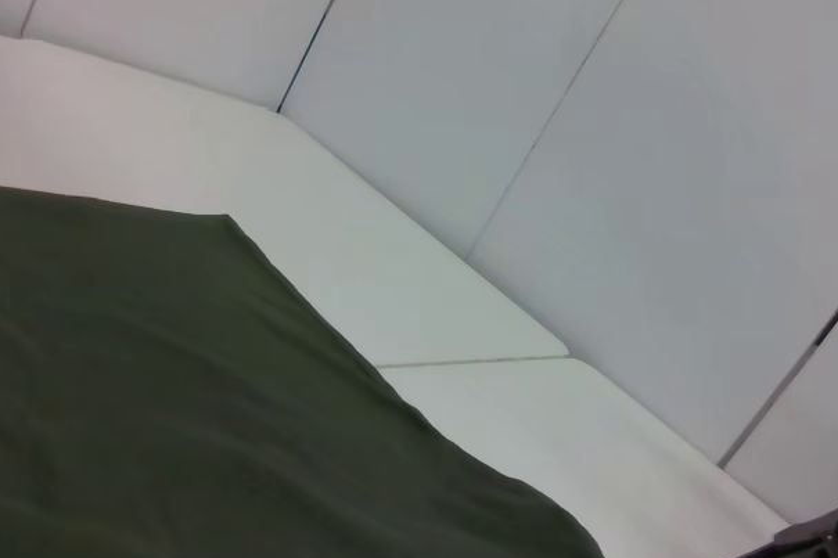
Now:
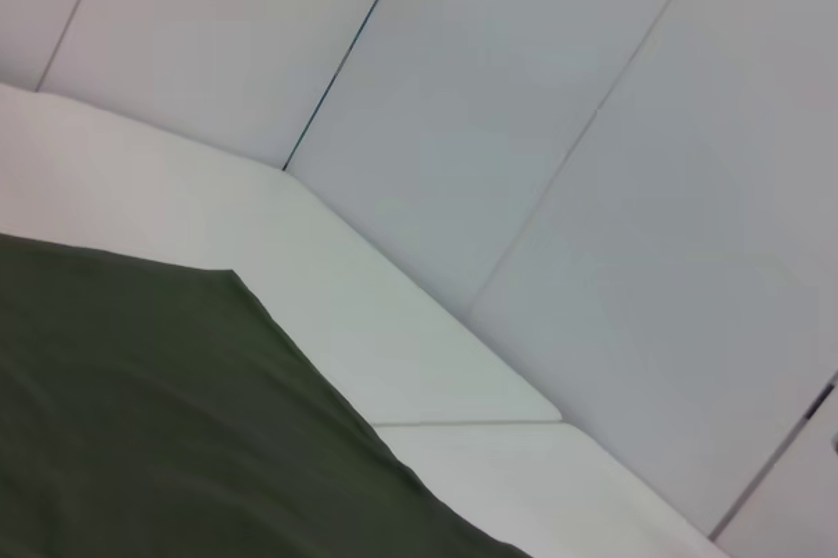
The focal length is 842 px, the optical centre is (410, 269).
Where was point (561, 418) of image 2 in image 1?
[568, 353]
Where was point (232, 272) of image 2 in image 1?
[227, 216]
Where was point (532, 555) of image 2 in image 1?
[541, 489]
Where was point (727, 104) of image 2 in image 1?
[733, 25]
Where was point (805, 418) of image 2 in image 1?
[814, 345]
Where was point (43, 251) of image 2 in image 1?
[31, 200]
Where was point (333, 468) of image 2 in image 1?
[337, 410]
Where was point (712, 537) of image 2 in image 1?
[721, 464]
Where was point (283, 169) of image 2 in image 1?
[277, 111]
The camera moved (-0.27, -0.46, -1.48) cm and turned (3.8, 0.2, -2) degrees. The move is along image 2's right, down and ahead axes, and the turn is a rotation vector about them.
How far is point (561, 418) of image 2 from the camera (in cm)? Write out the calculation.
In image 1: (568, 353)
Lens distortion: small
Without the rotation = (568, 353) rotated by (-3.8, -0.2, 2) degrees = (562, 415)
Parallax in y = 415 - 418 = -3 px, too small to triangulate
Depth: about 95.0 cm
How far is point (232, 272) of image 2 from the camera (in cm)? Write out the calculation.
In image 1: (227, 216)
Lens distortion: small
Without the rotation = (227, 216) rotated by (-3.8, -0.2, 2) degrees = (225, 265)
Parallax in x = 225 - 232 = -7 px, too small to triangulate
Depth: about 74.9 cm
